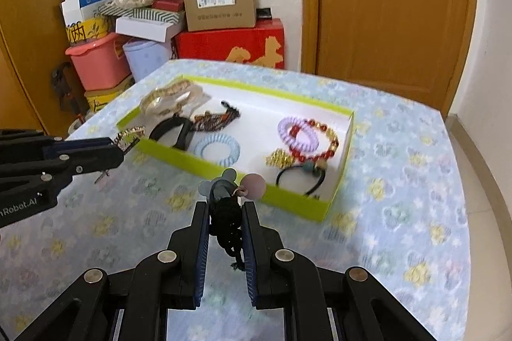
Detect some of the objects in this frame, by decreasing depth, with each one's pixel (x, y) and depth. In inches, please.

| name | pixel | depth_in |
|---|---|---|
| red box | [263, 44] | 31.1 |
| white shallow box | [155, 31] | 28.1 |
| white shallow box | [261, 109] | 13.4 |
| light blue coil bracelet | [234, 147] | 11.3 |
| gold hair claw | [279, 158] | 10.5 |
| purple coil bracelet | [310, 147] | 10.4 |
| red beaded bracelet | [329, 153] | 10.1 |
| black cord bracelet | [319, 169] | 9.2 |

